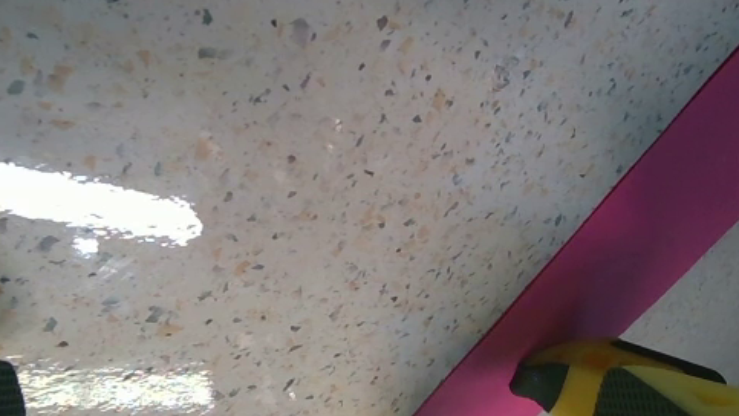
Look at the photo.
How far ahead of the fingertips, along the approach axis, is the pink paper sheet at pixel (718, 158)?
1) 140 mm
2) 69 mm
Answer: 1) 140 mm
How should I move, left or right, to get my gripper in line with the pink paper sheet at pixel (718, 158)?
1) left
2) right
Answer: 2) right
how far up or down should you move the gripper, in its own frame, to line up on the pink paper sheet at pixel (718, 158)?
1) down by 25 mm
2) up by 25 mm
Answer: 1) down by 25 mm
